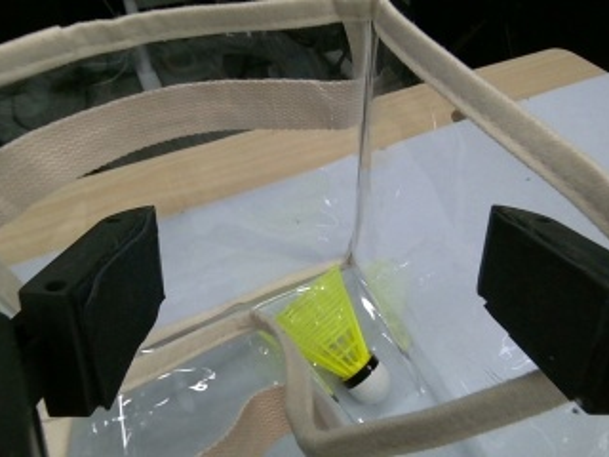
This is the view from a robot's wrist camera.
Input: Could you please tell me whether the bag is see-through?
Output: Yes, the bag is made of clear material.
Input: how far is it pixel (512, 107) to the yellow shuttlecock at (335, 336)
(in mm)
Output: approximately 175 millimetres
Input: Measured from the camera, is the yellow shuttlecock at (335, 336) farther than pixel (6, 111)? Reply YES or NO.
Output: YES
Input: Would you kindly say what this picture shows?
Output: It shows an open transparent bag with beige trim holding a yellow shuttlecock, with black gripper fingers on either side.
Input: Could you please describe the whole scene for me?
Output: A clear plastic bag with beige fabric edging and a beige woven strap stands open on a table with a pale surface and a light wooden edge. Inside it lies a yellow shuttlecock with a white tip and a black band. Two black gripper fingers reach in from the left and right, and the background is dark.
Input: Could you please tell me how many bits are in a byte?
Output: Eight bits
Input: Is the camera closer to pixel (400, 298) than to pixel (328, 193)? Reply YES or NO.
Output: YES
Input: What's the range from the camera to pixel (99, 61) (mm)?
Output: approximately 158 millimetres
